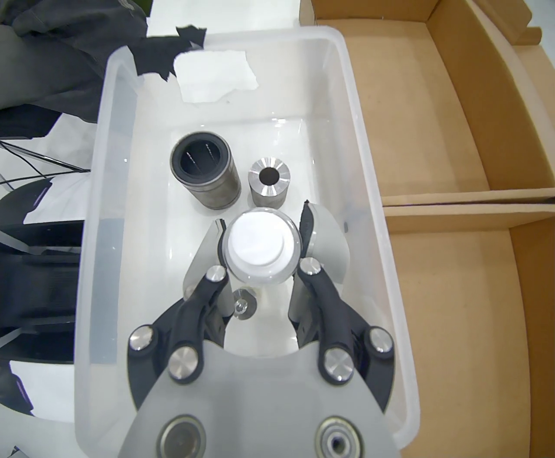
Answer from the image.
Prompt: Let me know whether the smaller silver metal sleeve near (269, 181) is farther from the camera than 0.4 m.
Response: No.

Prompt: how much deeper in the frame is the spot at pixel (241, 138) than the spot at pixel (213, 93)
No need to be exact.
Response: Around 0.04 m, I think.

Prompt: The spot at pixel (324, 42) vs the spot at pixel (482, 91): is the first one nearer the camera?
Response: Yes.

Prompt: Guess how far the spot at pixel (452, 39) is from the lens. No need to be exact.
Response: The spot at pixel (452, 39) sits about 0.26 m away.

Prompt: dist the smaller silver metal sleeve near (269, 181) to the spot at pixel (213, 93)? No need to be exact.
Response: Estimated: 0.11 m.

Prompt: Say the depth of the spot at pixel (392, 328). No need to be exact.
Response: That's 0.12 m.

